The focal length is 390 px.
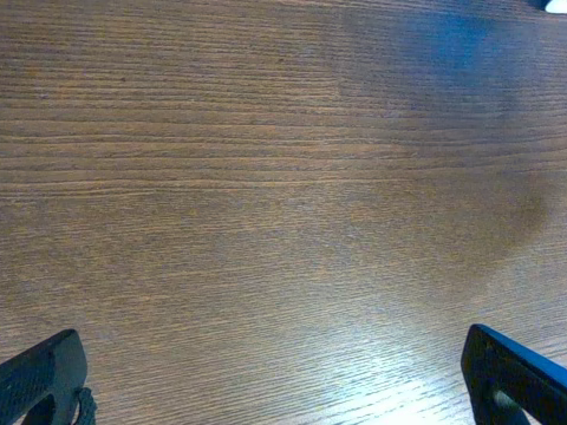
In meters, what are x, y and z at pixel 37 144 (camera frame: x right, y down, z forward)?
(-0.122, -0.034, 0.186)

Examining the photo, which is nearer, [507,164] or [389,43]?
[389,43]

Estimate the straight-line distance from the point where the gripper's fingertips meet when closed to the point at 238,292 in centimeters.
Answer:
12.6

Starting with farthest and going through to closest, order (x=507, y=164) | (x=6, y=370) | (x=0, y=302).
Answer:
(x=507, y=164), (x=0, y=302), (x=6, y=370)

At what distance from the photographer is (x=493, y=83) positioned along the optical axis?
265 mm

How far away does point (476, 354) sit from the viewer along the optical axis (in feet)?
0.292

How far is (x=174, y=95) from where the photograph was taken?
0.204 meters

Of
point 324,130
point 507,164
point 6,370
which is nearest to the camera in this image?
point 6,370

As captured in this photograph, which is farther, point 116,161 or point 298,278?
point 298,278

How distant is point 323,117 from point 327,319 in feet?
0.402

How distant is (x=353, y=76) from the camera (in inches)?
9.22

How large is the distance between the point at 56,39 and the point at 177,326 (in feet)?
0.525

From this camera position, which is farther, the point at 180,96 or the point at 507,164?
the point at 507,164

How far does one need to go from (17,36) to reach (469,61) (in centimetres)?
26.6

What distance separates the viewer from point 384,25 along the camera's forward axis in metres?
0.239

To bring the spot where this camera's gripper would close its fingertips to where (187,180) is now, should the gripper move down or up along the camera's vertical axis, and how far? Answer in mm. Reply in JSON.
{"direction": "up", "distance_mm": 52}

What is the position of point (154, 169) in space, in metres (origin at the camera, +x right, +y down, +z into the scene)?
(-0.069, -0.023, 0.203)

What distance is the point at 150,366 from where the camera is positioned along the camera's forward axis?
206 millimetres

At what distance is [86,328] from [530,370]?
0.197m

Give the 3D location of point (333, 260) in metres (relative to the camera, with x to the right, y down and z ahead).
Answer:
(0.030, 0.029, 0.236)

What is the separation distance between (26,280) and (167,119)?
10.7 cm

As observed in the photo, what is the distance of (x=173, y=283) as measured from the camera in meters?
0.208

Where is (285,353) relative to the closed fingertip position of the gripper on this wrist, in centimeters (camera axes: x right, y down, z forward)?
(0.4, 5.0, 13.4)

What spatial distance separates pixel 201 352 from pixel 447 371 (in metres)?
0.169

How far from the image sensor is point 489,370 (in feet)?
0.272

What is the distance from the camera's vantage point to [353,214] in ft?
0.782

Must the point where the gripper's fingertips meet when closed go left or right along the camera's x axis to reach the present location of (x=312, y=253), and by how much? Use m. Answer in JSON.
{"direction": "right", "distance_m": 0.020}
